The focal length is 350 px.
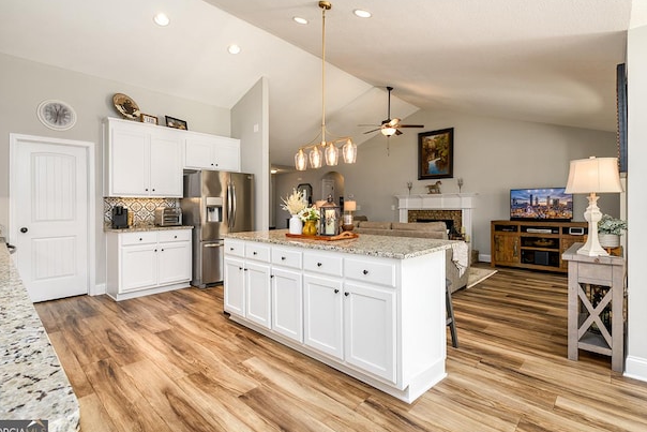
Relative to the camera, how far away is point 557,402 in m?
2.14

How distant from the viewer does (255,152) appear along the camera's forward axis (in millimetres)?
5561

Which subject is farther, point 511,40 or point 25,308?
point 511,40

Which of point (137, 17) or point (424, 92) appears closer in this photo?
point (137, 17)

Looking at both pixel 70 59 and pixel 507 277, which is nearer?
pixel 70 59

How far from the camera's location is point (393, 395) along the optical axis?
2.21 m

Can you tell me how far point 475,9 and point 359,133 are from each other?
6.34m

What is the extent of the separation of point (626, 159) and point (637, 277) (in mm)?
825

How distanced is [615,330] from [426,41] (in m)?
2.72

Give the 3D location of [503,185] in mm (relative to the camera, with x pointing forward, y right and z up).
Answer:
(7023, 3653, 609)

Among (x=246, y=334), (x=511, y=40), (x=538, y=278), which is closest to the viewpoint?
(x=511, y=40)

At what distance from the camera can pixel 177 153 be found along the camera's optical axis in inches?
201

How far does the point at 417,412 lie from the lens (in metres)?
2.05

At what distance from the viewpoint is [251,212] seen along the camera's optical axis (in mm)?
5508

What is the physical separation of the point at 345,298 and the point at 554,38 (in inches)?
95.8

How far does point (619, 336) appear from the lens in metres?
2.49

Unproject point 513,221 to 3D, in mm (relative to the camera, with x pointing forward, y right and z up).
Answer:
(6500, 3559, -98)

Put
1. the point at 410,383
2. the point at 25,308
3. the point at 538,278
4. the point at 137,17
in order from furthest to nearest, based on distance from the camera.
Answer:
the point at 538,278
the point at 137,17
the point at 410,383
the point at 25,308

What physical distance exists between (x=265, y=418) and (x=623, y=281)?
2638 mm

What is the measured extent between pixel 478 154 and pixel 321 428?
6797 mm

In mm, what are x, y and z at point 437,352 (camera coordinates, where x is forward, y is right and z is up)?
(2431, 797, -950)

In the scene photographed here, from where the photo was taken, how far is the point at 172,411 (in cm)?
207

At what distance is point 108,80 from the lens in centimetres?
467
